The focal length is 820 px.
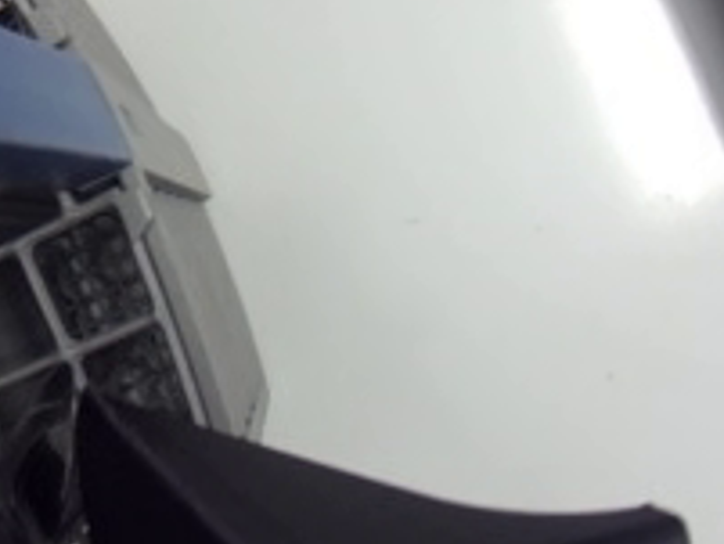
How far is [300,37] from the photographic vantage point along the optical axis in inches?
9.41

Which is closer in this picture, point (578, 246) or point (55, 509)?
point (55, 509)

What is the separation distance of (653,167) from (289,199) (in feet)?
0.383

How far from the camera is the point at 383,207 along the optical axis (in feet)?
0.798

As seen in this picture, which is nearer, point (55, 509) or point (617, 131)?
point (55, 509)

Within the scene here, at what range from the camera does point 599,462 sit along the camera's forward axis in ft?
0.827

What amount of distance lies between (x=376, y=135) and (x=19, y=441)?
0.150 meters

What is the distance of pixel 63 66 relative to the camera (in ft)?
0.348

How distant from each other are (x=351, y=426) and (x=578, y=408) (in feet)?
0.237

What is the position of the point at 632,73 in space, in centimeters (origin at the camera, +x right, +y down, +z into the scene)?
(9.0, -5.7, 24.7)

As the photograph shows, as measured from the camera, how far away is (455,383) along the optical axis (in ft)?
0.810

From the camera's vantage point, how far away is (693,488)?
25.5cm

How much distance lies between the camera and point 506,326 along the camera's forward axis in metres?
0.247

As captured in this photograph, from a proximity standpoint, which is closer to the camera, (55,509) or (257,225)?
(55,509)

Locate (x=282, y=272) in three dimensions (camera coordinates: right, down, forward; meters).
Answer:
(-0.023, 0.000, 0.242)

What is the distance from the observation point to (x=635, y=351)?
0.251 meters

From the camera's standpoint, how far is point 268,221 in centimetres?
24.1

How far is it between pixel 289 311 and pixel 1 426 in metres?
0.127

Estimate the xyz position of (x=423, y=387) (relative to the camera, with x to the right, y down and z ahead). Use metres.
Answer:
(0.020, 0.034, 0.247)

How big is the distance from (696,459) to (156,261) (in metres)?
0.209
